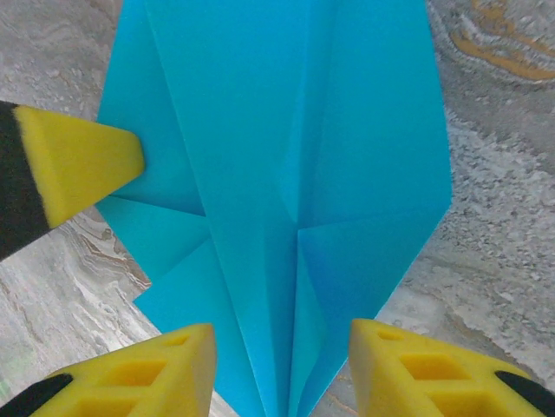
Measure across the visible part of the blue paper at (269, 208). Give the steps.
Physical size ≈ 12.4 cm
Opposite edges: (100, 208), (446, 208)
Apparent size = 446 - 100 = 346 px
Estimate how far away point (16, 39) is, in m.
0.216
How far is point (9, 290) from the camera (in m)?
0.270
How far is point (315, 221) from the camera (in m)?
0.108
